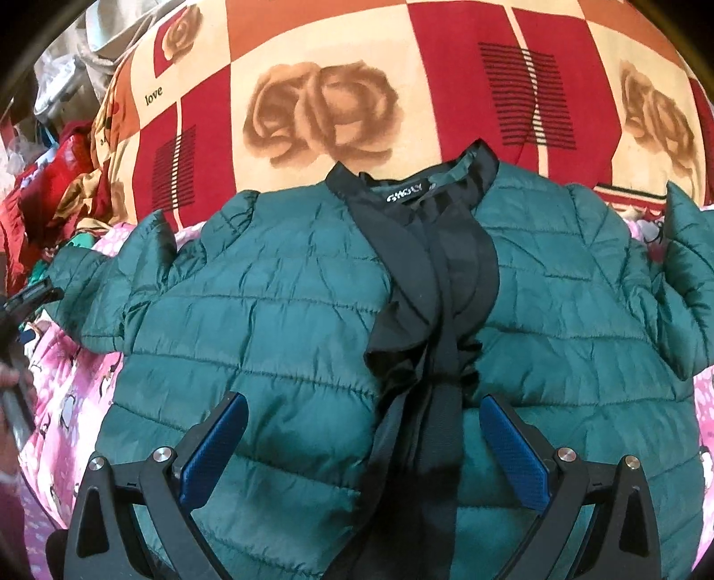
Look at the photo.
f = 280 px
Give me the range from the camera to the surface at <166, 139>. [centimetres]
31.9 centimetres

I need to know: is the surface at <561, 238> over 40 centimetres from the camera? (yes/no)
No

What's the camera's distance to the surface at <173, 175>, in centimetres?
33.4 centimetres

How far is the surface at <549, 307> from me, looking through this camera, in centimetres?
15.2 centimetres

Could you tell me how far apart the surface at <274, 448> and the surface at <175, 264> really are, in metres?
0.194 metres

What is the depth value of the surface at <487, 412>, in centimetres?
9.9 centimetres

